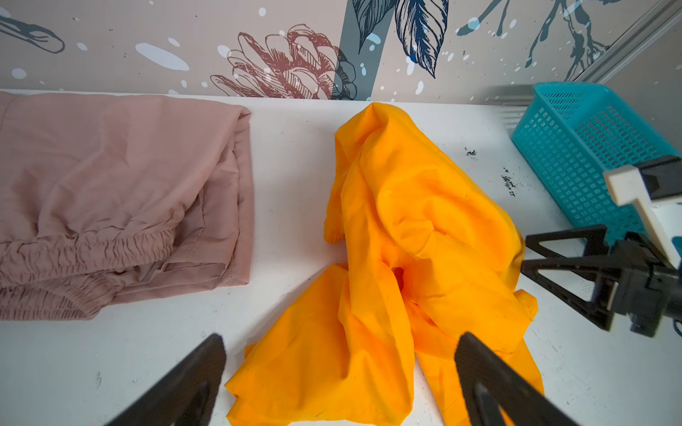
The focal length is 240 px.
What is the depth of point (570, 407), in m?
0.309
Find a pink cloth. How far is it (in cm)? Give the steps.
Location: (126, 179)
Edges: (126, 96), (126, 301)
Size in pixels = 301 - 96 = 205 px
Real size ≈ 25.5 cm
Depth = focal length × real size / size in pixels = 240 × 25.5 / 205 = 29.9 cm
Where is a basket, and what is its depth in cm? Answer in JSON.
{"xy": [576, 142], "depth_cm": 41.5}
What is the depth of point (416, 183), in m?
0.210
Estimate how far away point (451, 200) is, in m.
0.216
